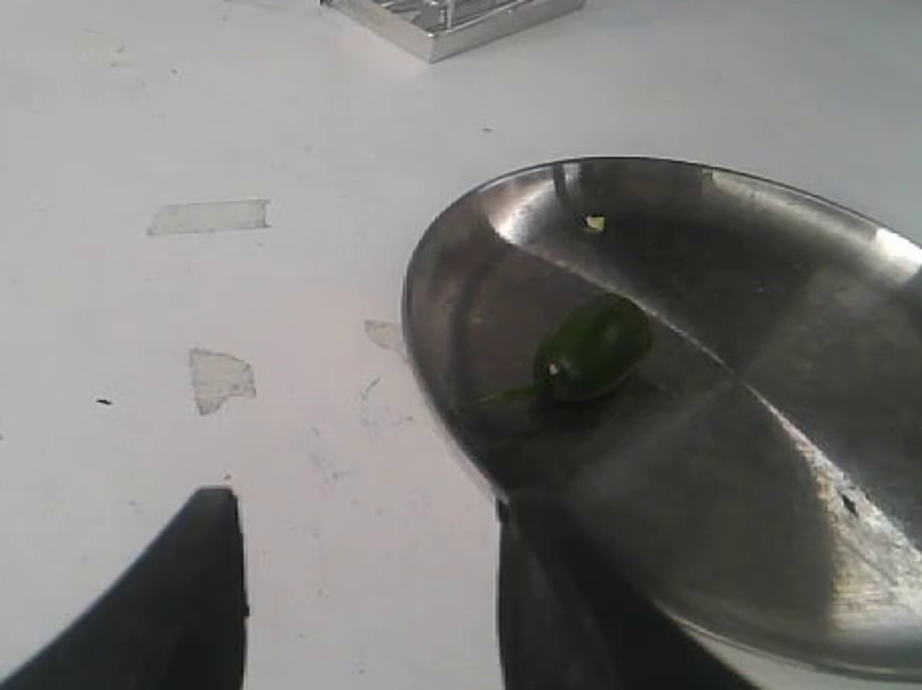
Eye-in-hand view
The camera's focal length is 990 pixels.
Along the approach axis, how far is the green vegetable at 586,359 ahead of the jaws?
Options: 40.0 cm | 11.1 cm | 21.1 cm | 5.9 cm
21.1 cm
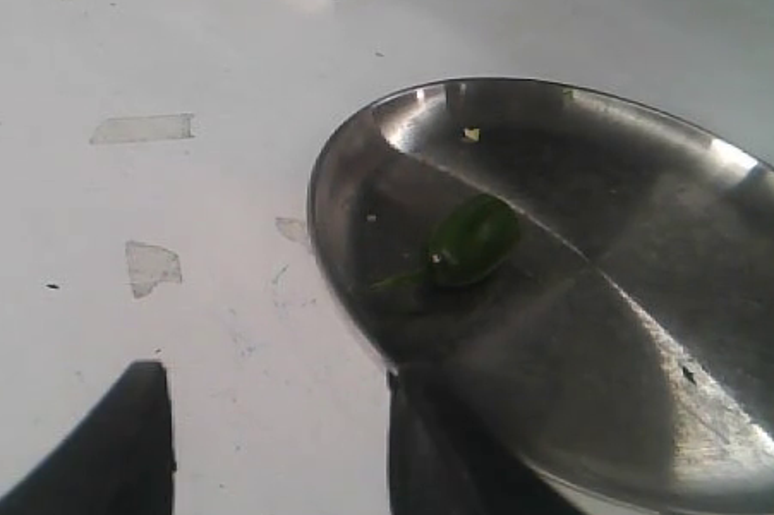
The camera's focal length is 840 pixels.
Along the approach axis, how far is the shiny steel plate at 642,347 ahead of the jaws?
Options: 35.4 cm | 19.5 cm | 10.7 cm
19.5 cm
